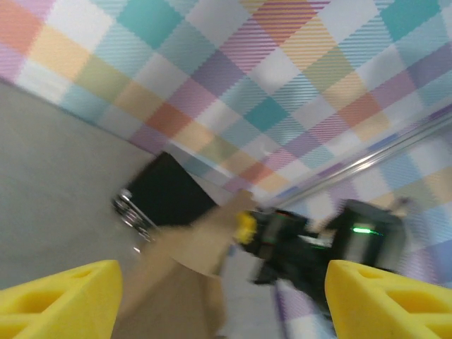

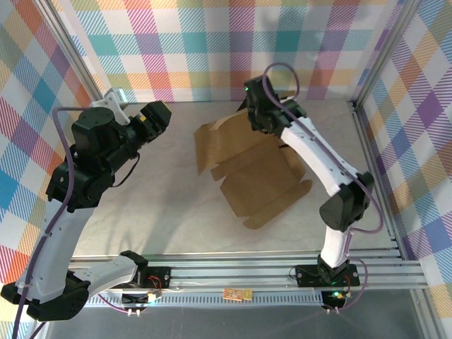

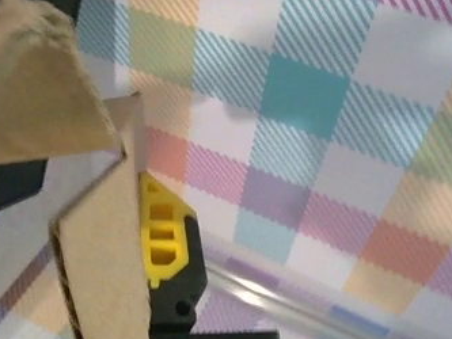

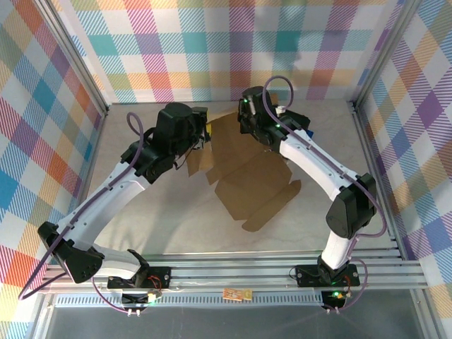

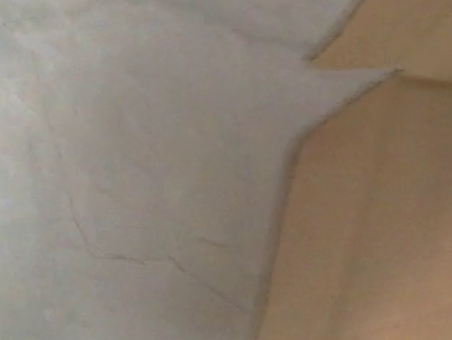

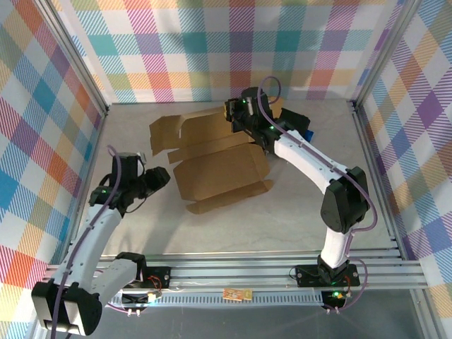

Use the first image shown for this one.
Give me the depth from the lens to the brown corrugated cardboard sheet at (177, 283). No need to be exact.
0.62 m
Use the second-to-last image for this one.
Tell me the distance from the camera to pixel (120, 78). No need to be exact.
0.26 m
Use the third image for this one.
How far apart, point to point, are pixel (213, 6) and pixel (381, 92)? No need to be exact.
0.19 m
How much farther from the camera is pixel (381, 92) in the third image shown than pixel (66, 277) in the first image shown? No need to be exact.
0.47 m
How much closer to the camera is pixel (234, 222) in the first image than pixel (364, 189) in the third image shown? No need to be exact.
0.22 m
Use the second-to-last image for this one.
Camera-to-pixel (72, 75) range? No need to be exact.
0.25 m
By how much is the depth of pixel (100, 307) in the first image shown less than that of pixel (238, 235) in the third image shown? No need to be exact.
0.73 m
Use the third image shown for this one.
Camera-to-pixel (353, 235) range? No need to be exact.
0.70 m
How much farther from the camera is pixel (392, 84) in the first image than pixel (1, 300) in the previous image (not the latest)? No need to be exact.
0.44 m
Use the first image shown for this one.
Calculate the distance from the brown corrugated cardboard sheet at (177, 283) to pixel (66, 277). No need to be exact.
0.59 m
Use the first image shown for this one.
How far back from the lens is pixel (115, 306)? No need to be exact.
0.09 m
